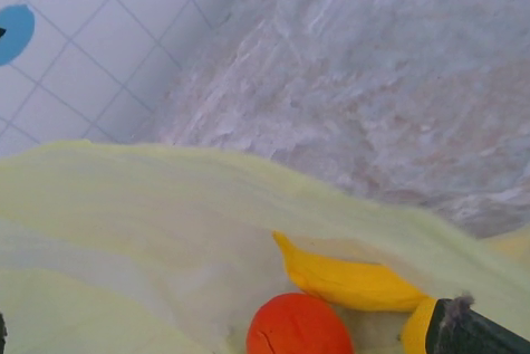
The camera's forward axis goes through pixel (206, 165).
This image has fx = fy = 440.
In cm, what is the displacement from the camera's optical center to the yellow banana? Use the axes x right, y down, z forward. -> (10.1, 8.2, 31.1)
